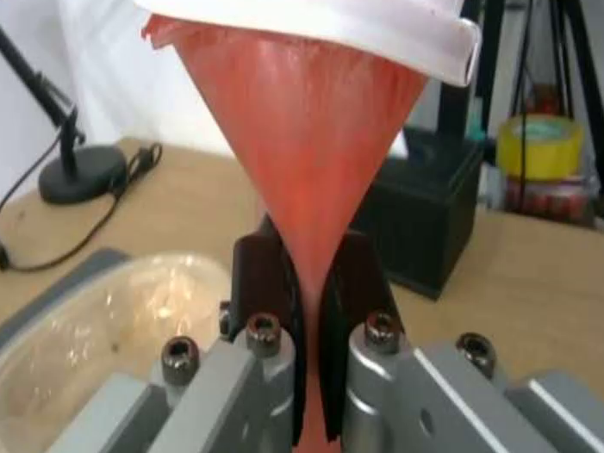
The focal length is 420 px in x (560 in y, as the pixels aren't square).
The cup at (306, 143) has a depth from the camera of 94 mm.
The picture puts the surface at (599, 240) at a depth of 499 mm.
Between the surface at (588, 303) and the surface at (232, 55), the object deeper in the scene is the surface at (588, 303).
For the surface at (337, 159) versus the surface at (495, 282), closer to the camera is the surface at (337, 159).
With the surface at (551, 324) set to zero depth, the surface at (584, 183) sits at 300 mm.
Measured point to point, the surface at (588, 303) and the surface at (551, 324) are 49 mm apart.
